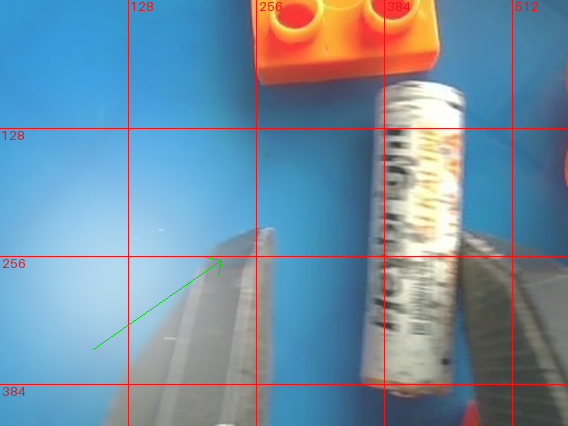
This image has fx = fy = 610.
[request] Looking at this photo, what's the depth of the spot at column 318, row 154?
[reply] Estimated at 11.3cm.
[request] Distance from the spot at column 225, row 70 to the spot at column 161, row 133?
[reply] That's roughly 1.7cm.
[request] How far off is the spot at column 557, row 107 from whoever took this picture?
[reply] Around 11.0cm.
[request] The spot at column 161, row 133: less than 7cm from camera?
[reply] no
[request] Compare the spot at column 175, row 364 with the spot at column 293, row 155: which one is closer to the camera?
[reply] The spot at column 175, row 364.
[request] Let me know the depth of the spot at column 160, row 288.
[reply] About 11.3cm from the camera.
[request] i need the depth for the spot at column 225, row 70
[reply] Its depth is about 11.8cm.
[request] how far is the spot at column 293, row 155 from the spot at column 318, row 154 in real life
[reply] About 0.5cm.
